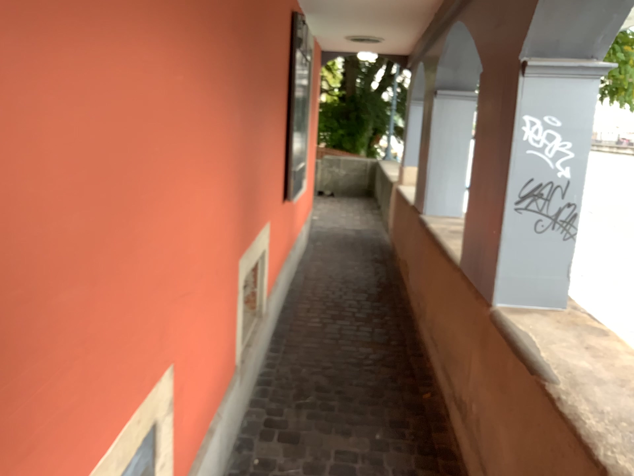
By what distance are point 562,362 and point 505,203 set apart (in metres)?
0.68

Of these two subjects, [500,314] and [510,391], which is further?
[500,314]

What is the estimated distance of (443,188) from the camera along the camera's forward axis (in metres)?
4.15

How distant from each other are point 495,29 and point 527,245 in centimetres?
90

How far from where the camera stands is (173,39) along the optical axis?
3.98ft

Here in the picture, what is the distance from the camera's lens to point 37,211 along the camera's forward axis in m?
0.71

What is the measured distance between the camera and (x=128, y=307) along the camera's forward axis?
1.07 meters

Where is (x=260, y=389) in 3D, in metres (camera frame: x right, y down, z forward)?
(-0.27, 0.78, 2.77)

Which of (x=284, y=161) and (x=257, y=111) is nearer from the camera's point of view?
(x=257, y=111)

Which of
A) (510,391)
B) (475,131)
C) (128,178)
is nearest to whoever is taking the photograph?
(128,178)

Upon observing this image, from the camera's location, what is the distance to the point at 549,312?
6.84 ft

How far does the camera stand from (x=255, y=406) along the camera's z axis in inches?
102

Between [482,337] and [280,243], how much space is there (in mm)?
1831

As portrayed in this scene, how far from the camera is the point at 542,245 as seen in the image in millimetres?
2068

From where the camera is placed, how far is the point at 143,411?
3.97ft

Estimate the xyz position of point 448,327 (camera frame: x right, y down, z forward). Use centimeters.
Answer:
(71, 46, 279)

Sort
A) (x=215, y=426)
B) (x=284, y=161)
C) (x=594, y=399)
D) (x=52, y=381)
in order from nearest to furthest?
(x=52, y=381) < (x=594, y=399) < (x=215, y=426) < (x=284, y=161)

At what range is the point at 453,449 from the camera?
2383 mm

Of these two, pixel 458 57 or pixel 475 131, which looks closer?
pixel 475 131

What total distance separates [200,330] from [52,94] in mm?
1045

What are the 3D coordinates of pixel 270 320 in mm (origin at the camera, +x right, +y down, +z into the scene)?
(-267, 519, 3406)

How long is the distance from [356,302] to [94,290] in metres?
3.42

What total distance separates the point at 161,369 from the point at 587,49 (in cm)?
173
